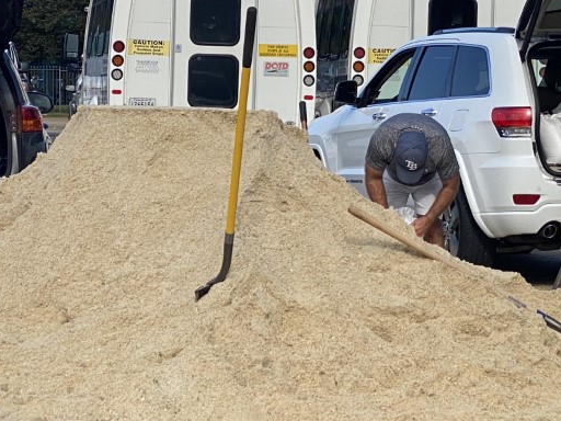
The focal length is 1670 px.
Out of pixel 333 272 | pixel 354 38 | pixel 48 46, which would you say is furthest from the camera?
pixel 48 46

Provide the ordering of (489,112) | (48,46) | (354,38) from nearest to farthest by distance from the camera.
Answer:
(489,112)
(354,38)
(48,46)

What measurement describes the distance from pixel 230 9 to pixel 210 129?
1045 centimetres

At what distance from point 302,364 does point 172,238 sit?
167 centimetres

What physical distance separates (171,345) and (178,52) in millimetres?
12682

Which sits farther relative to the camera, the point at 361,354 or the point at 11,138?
the point at 11,138

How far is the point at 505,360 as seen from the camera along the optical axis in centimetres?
774

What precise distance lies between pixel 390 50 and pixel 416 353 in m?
13.7

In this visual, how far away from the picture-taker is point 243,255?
8.31 metres

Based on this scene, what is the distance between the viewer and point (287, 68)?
65.1ft

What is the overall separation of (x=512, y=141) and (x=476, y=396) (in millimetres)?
4780

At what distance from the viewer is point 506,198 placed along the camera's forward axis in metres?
11.7

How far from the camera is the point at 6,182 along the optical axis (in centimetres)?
1036

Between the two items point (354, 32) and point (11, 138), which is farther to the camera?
point (354, 32)

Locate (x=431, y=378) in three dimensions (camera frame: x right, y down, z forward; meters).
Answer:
(0.66, 0.74, 7.39)

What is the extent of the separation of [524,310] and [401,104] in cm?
531

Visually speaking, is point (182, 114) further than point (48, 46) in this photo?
No

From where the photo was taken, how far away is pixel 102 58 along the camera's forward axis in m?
20.9

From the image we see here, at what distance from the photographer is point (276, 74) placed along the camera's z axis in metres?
19.8

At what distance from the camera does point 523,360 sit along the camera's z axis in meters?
7.83

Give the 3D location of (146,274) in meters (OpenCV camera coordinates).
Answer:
(-0.67, 0.32, 8.56)

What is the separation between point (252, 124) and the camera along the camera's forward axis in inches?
377

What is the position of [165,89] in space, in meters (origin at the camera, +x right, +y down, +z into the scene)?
(-1.37, -1.46, 20.24)
